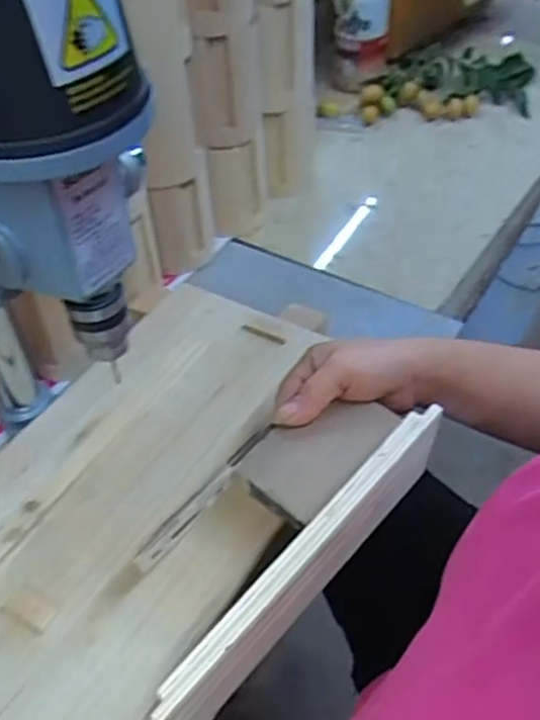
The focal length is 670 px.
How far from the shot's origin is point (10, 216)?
0.306 m

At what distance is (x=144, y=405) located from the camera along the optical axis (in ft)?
1.709

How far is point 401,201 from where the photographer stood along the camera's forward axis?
2.524 ft

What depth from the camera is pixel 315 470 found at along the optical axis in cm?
41.0

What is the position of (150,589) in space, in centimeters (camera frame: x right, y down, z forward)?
(-7.5, 14.3, 41.1)

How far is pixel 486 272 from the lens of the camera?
72.4 centimetres

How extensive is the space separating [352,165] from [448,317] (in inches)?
10.45

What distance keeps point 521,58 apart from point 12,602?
3.131ft

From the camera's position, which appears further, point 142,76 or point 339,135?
point 339,135

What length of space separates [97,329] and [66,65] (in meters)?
0.144

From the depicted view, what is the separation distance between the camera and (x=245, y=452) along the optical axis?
0.420 metres

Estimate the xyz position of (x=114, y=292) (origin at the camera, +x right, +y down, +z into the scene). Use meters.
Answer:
(-0.081, -0.034, 0.354)

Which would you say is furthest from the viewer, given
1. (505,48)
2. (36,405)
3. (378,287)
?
(505,48)

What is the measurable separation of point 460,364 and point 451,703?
0.838 ft

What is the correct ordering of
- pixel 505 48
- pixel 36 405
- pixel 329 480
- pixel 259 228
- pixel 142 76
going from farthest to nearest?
pixel 505 48
pixel 259 228
pixel 36 405
pixel 329 480
pixel 142 76

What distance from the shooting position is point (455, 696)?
225mm

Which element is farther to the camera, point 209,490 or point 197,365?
point 197,365

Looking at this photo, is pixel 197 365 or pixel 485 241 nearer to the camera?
pixel 197 365

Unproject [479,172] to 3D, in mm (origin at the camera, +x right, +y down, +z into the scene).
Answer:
(243, -216, 807)

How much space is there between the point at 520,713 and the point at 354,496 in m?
0.179

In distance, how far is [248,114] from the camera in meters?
0.698

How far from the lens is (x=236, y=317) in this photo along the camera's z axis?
23.20 inches

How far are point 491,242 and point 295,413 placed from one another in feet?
1.309
